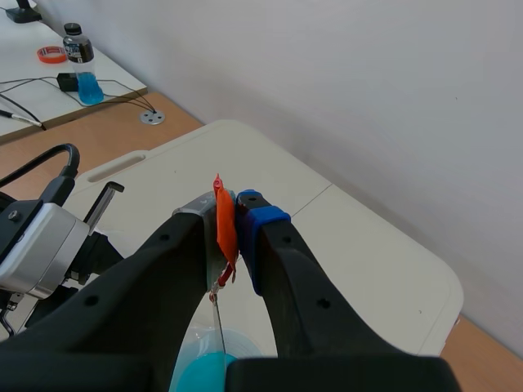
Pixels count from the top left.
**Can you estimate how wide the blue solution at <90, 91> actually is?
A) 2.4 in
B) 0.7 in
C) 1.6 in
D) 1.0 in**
A)

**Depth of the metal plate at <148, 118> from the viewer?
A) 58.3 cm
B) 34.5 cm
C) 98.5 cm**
C)

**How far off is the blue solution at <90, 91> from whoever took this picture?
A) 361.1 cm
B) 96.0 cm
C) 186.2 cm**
B)

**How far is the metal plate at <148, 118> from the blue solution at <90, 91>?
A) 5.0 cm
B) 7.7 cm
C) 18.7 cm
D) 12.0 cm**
C)

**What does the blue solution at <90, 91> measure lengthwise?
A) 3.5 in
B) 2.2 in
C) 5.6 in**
A)

